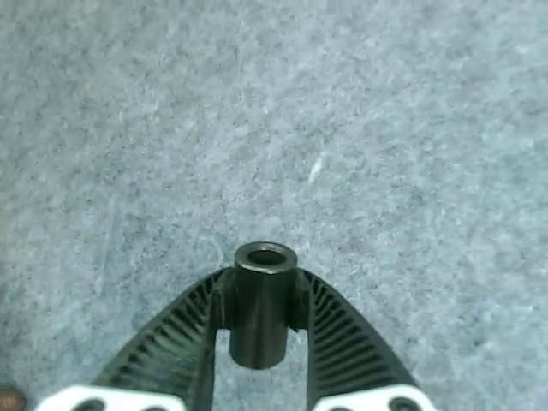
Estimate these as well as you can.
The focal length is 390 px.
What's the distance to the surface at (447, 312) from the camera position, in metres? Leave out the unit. 0.138
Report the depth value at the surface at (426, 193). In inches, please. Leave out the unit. 5.8
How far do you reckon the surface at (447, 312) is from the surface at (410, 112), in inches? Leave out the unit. 3.0
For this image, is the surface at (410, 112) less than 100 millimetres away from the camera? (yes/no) No
